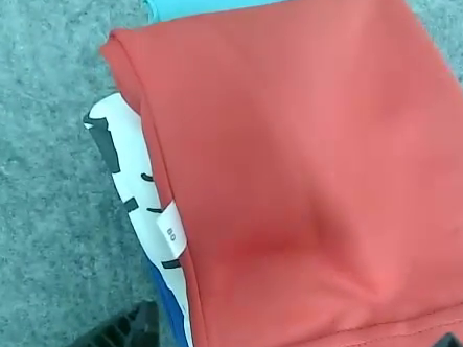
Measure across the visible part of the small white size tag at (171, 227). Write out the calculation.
True span ≈ 1.8 cm
Edge pixels: (164, 209), (181, 253)
Span in the image = √((181 - 164)² + (253 - 209)²) = 47 px
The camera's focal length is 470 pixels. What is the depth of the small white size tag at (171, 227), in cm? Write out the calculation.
Distance from the camera = focal length × true span / span in the image = 470 × 1.8 / 47 = 18.0 cm
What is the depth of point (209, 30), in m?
0.186
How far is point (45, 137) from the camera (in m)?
0.235
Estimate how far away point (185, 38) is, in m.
0.181
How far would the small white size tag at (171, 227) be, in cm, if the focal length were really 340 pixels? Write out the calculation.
Distance from the camera = focal length × true span / span in the image = 340 × 1.8 / 47 = 13.0 cm
